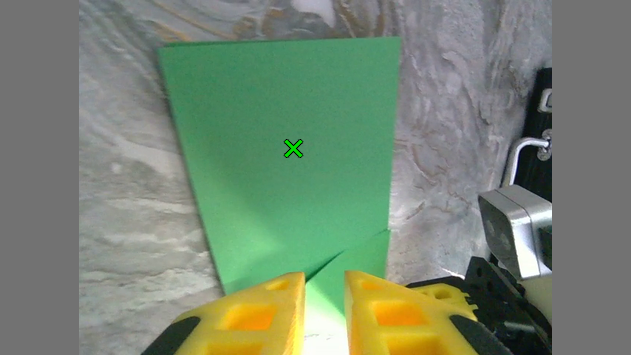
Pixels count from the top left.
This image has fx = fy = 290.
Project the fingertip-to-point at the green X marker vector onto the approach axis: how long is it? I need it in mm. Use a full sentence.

The forward distance from the fingertips along the tool axis to the point at the green X marker is 41 mm.

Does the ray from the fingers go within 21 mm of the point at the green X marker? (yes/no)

no

